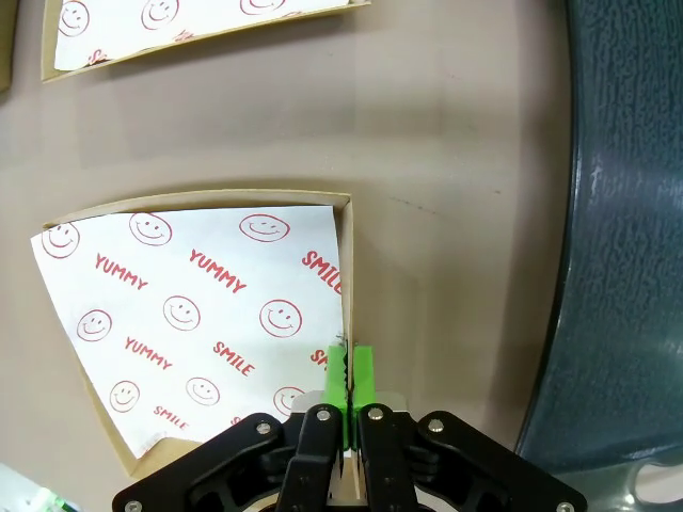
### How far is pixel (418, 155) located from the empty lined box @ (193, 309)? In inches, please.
4.3

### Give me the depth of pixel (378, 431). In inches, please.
3.7

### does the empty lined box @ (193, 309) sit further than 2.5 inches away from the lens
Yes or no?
yes

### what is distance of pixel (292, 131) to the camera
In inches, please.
5.4

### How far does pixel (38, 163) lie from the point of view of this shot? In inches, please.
6.0

